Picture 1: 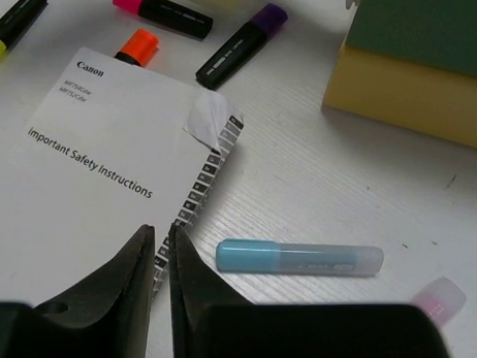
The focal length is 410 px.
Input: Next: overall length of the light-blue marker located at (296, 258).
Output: 11.8 cm
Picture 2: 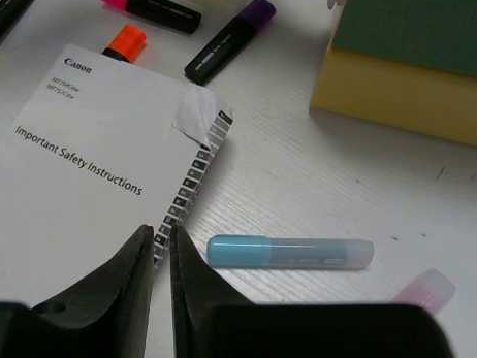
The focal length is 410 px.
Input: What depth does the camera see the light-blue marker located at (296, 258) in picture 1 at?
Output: 29.0 cm
